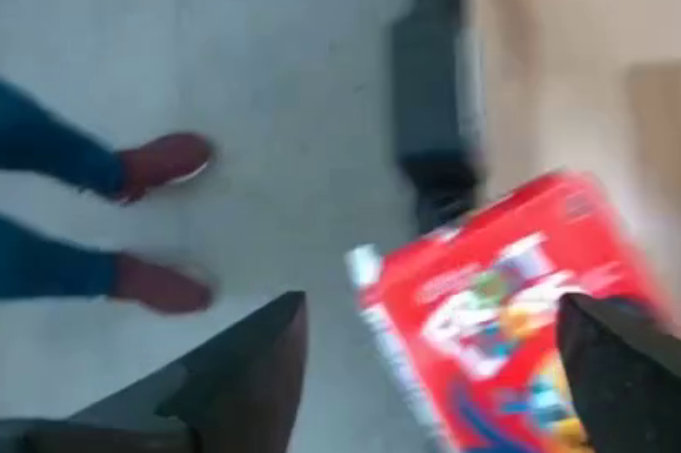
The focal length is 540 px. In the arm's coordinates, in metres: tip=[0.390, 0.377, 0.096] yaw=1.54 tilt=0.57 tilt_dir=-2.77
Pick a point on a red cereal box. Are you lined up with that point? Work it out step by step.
Red cereal box: pixel (511, 322)
Spot straight below the gripper: (458, 317)
Offset right in the picture ≈ 0.013 m
Offset up in the picture ≈ -0.002 m
Picture right, in the arm's axes = (cos(yaw), sin(yaw)) = (cos(1.54), sin(1.54)) = (0.031, 1.000)
Picture up, in the arm's axes = (-sin(yaw), cos(yaw)) = (-1.000, 0.031)
Move = offset right × picture right + offset up × picture up = 0.013 × (0.031, 1.000) + (-0.002) × (-1.000, 0.031) = (0.002, 0.013) m
New position = tip + move = (0.390, 0.377) + (0.002, 0.013) = (0.392, 0.390) m
Length of the move = √(0.002² + 0.013²) = 0.013 m
Lined up (within 0.02 m)? 0.013 < 0.02, so yes
